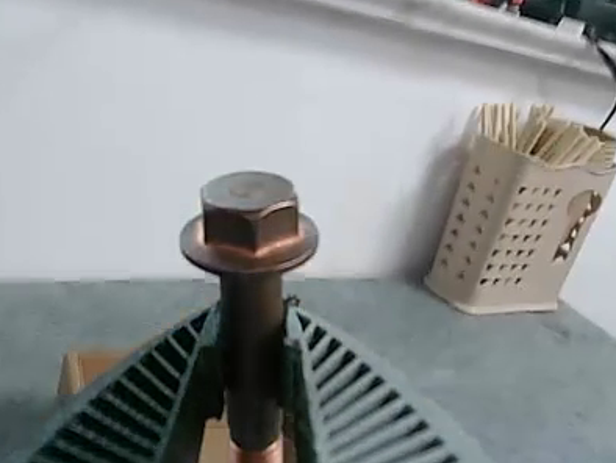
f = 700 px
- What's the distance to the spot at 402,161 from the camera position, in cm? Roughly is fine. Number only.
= 72
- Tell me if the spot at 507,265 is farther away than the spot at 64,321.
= yes
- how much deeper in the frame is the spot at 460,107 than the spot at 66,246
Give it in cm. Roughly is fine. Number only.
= 20
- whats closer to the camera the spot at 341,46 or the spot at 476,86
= spot at 341,46
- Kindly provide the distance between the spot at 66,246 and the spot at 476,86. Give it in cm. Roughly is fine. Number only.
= 44
